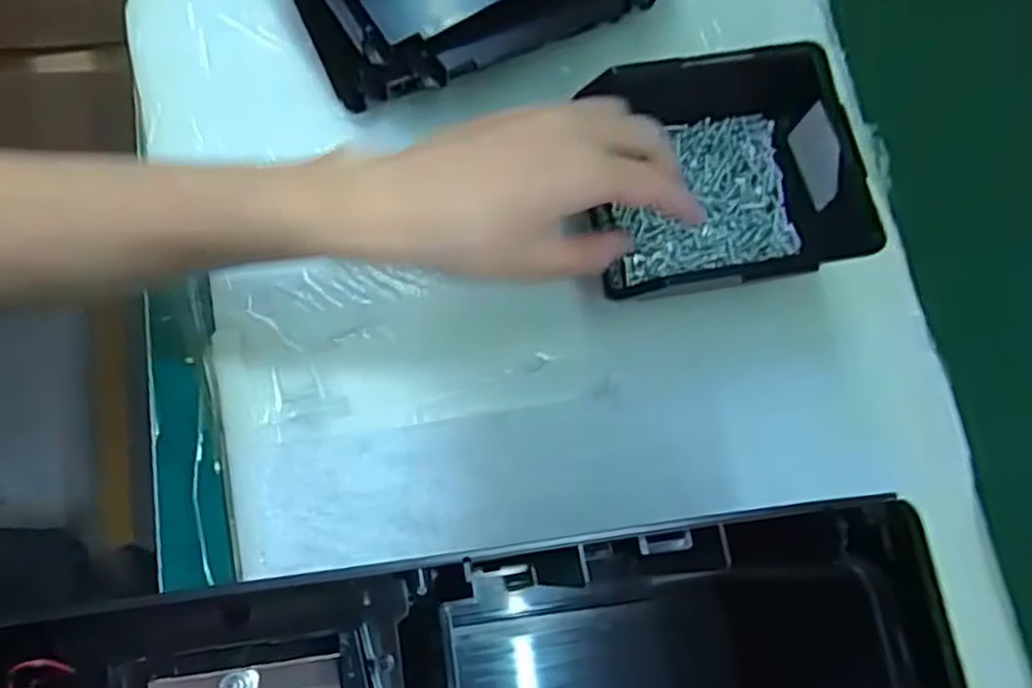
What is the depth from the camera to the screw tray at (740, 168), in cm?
39.3
